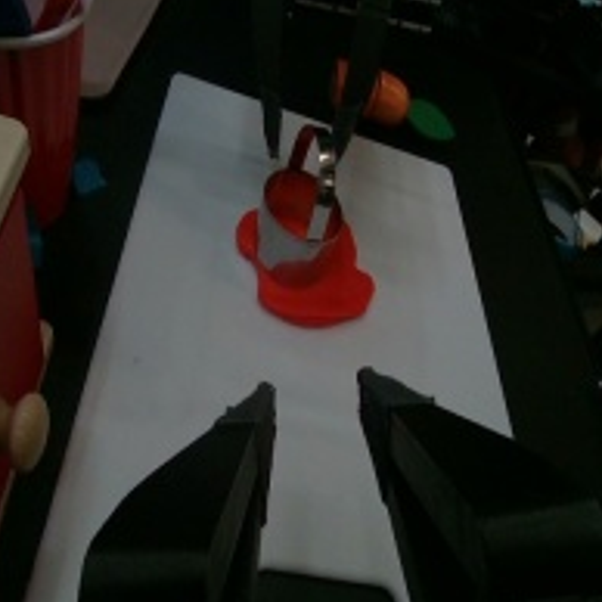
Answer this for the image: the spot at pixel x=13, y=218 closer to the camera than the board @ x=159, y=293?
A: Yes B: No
A

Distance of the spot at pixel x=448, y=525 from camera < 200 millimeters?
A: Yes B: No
A

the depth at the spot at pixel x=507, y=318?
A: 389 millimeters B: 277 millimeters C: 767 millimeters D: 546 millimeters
A

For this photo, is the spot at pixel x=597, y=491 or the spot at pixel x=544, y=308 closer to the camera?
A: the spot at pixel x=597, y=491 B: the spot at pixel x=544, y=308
A

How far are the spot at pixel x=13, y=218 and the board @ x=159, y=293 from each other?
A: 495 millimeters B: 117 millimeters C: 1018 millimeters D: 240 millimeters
B

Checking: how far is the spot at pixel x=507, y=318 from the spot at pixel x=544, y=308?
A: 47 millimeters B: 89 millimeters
A

